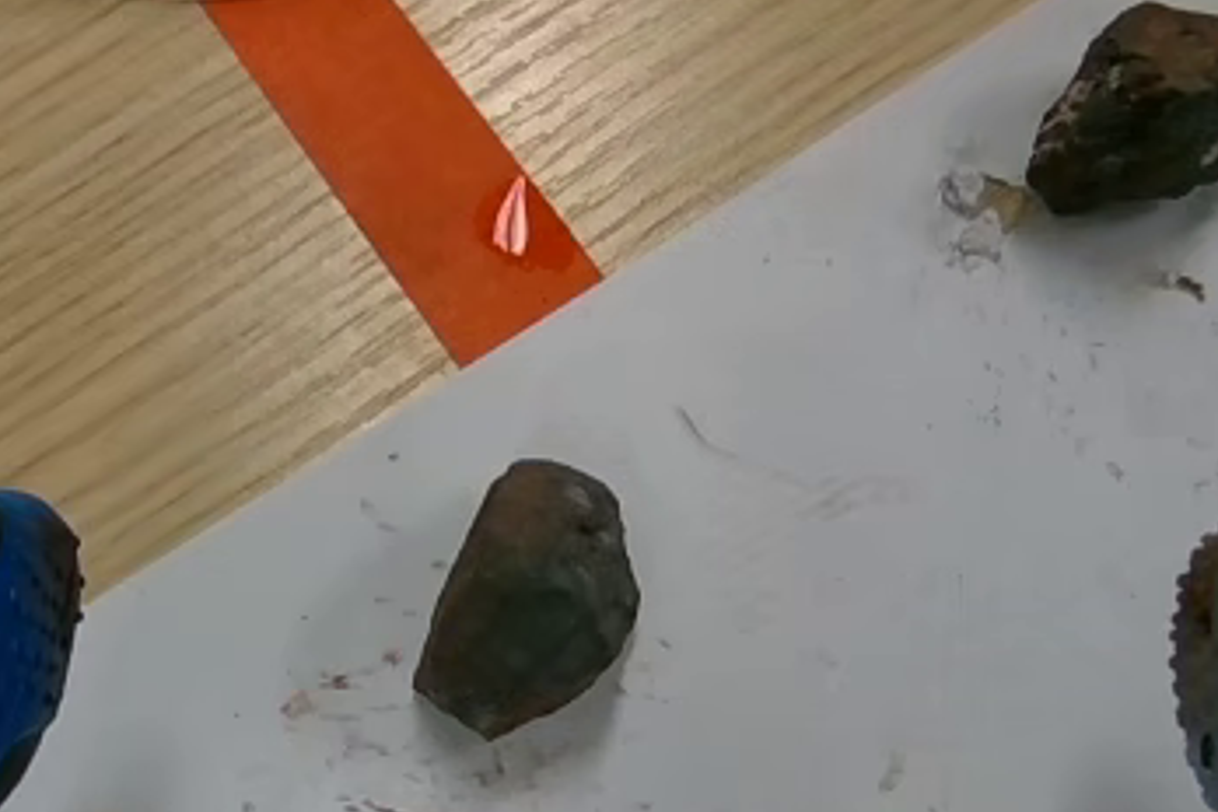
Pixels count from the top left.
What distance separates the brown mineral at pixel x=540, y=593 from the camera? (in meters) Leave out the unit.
0.127
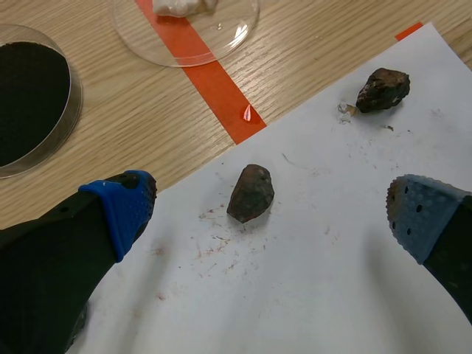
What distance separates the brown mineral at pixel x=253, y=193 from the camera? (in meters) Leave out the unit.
0.128
